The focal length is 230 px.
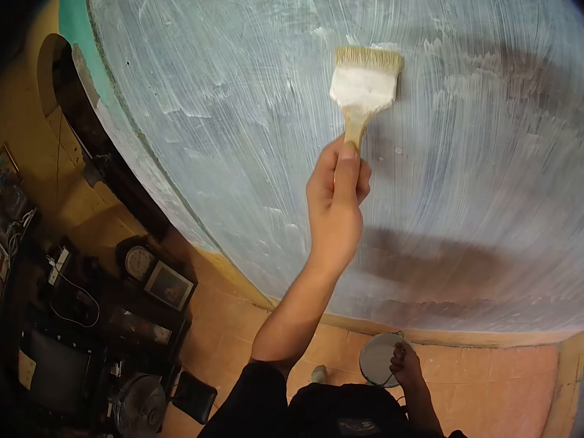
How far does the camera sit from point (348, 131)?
8.39 inches

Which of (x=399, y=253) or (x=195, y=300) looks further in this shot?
(x=195, y=300)

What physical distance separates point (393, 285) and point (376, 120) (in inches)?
22.56

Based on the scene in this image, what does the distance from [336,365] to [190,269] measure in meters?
1.493

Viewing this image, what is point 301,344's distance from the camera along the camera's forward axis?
30.5 centimetres

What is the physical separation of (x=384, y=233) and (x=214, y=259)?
80.8 centimetres

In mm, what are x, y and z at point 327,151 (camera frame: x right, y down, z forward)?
(36, -71, 227)

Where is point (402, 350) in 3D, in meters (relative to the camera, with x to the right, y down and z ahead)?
(0.285, 0.347, 0.466)

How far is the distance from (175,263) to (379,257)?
5.949 ft

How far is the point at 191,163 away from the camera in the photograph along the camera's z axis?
0.501 meters

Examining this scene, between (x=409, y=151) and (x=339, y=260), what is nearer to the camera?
(x=339, y=260)

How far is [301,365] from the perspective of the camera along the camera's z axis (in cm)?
127.9

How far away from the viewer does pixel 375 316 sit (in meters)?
0.972

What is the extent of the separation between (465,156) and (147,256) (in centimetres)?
196.4

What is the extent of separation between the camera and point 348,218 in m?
0.198

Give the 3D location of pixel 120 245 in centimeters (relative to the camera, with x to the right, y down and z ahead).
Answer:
(-131.2, 18.4, 133.9)

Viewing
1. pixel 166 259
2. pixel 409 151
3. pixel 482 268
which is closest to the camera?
pixel 409 151

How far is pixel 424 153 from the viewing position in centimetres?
27.7

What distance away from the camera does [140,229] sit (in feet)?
4.793

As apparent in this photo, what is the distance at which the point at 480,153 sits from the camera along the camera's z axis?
0.749ft

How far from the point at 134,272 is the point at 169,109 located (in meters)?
1.621

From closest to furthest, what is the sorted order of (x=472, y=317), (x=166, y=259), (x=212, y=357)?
(x=472, y=317)
(x=212, y=357)
(x=166, y=259)

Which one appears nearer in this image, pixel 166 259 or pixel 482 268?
pixel 482 268
